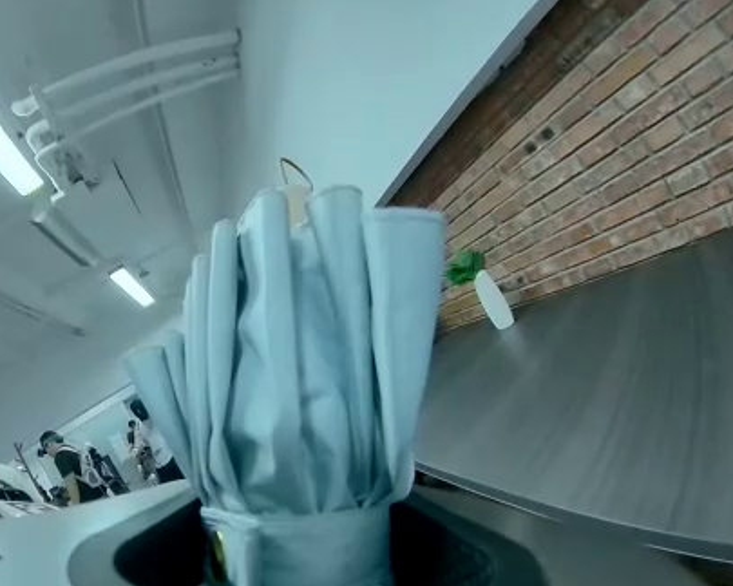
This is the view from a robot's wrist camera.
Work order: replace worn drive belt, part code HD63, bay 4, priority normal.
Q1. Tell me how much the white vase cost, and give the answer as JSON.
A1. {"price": null, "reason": "The photo doesn't show what the vase cost."}

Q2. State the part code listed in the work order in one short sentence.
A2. The part code is HD63.

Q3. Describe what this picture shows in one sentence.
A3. A folded light blue umbrella is held up close to the camera in a room with a brick wall, a dark tabletop with a white vase of greenery, and a few people in the background.

Q4. quick q: pixel (482, 418) farther from cam than pixel (292, 339)?
A4. yes

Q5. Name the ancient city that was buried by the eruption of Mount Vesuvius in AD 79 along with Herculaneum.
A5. Pompeii

